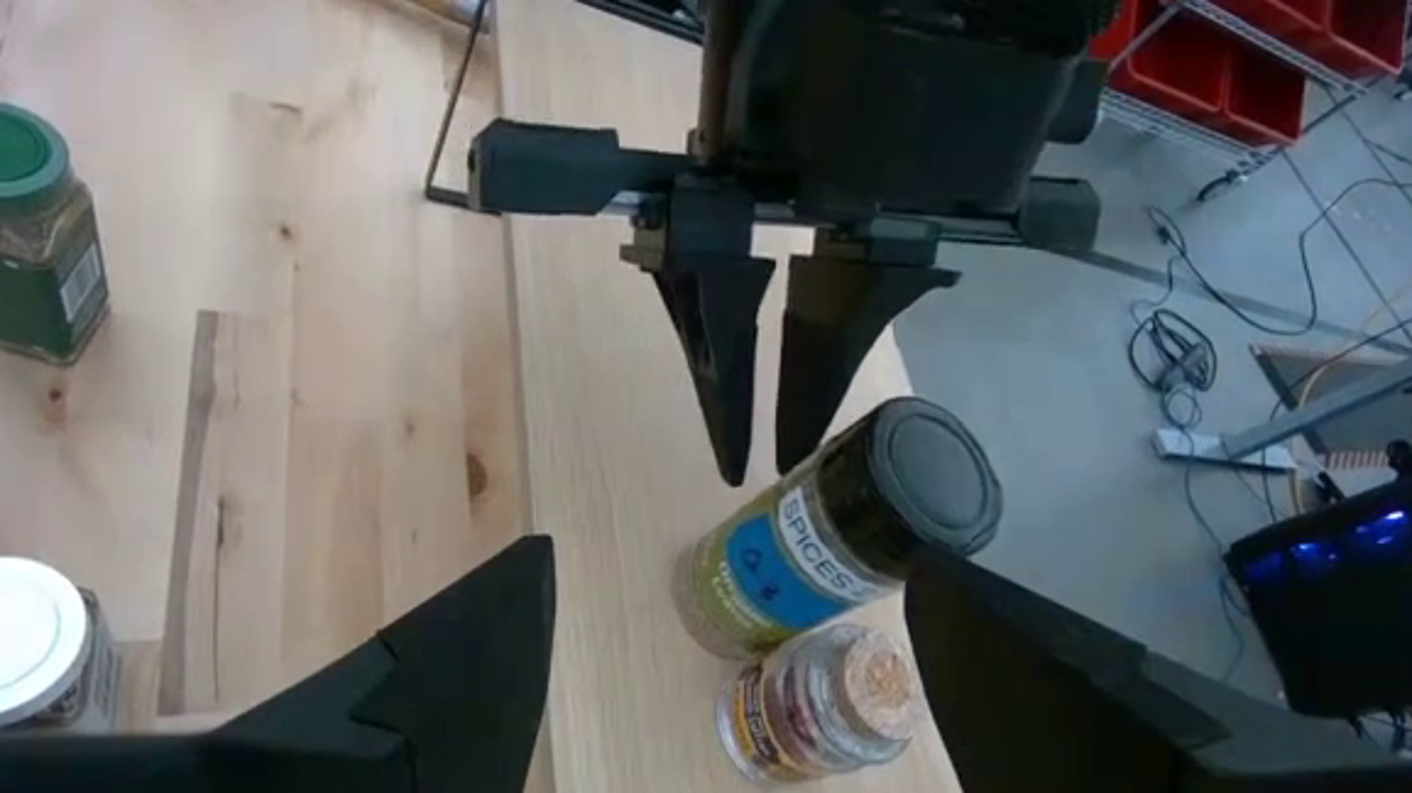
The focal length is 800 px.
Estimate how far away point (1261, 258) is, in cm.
309.1
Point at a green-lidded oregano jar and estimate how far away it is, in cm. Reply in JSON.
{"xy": [3, 211], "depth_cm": 27.9}
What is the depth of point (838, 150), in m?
0.180
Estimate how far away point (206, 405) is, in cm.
37.6
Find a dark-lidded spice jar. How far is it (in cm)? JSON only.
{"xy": [889, 495], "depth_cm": 18.9}
